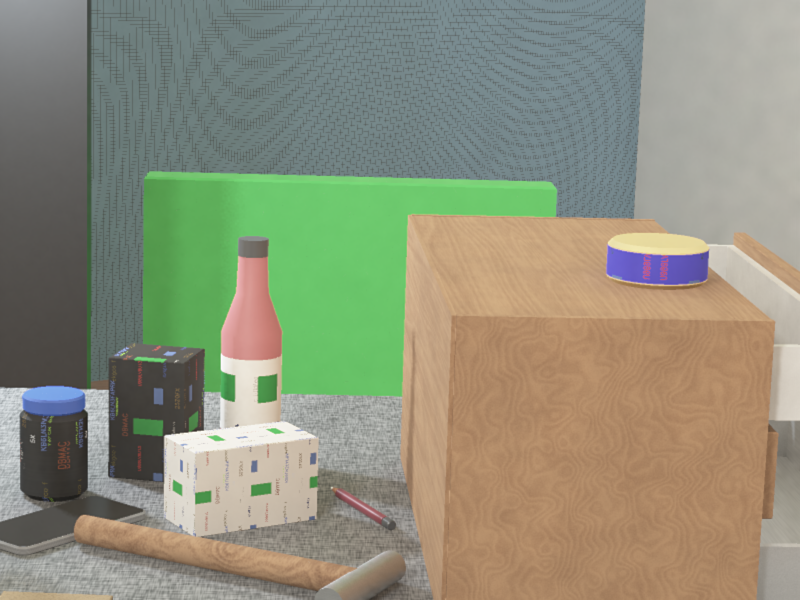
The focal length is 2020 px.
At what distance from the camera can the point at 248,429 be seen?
1.857m

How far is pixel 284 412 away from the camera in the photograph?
2.235 meters

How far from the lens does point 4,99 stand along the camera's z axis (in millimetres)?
3023

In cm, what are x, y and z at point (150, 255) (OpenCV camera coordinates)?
(-46.3, -8.3, 374.2)

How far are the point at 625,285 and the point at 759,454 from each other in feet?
0.640

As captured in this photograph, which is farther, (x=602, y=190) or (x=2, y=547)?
(x=602, y=190)

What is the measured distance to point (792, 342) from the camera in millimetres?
1776

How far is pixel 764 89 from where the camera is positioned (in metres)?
5.208

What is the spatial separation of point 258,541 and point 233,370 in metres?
0.243

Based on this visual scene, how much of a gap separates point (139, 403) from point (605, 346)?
575 millimetres

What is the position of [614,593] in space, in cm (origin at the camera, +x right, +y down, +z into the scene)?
(16.9, 23.1, 158.6)

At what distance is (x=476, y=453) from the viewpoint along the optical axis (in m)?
1.556

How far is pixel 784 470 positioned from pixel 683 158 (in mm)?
3539

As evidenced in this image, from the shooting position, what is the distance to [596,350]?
1.546 m

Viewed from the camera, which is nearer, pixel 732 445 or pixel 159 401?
pixel 732 445

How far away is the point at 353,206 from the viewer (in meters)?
3.737
